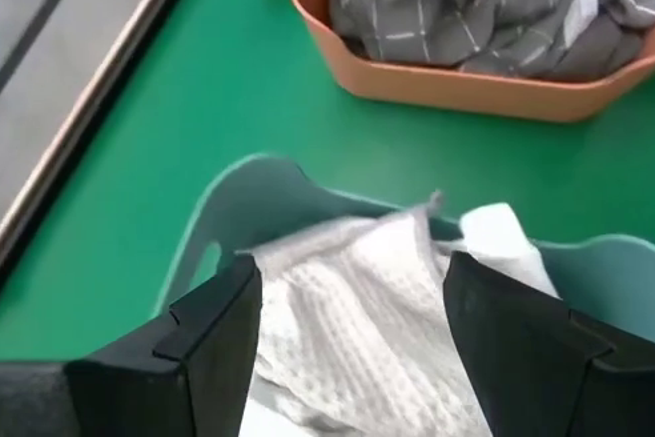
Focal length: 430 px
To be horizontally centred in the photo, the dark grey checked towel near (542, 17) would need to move left.
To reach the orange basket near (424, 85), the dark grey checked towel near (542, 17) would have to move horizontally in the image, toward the left.
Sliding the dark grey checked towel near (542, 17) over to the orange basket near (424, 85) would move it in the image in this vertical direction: down.
